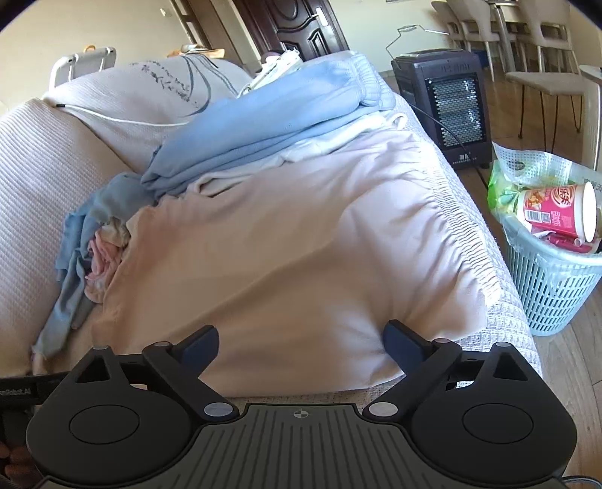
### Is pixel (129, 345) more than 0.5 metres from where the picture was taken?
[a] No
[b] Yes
[a] No

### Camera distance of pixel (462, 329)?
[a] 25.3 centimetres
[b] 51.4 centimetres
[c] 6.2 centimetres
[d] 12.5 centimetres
[d] 12.5 centimetres

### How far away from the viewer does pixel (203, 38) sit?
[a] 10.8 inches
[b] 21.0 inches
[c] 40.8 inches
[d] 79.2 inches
[d] 79.2 inches

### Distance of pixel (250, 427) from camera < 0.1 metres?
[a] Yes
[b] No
[a] Yes

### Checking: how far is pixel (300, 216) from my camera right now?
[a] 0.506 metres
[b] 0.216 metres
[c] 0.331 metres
[b] 0.216 metres

